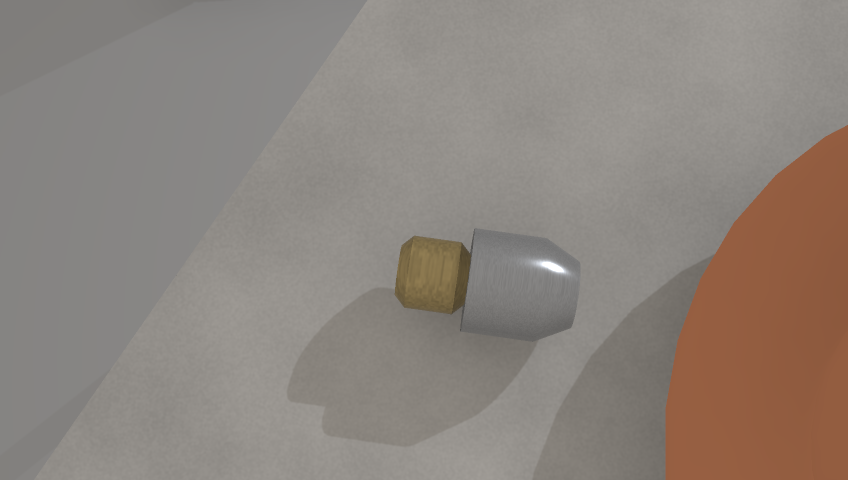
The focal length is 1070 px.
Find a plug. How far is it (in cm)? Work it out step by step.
Pixel: (492, 283)
Endpoints: (397, 269), (578, 295)
Apparent size = √((578 − 397)² + (295 − 269)²) = 183 px
Real size ≈ 3.6 cm
Distance from the camera = focal length × real size / apparent size = 1070 × 3.6 / 183 = 21.0 cm
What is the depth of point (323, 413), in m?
0.219
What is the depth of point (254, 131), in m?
0.528
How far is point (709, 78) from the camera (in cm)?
23.4
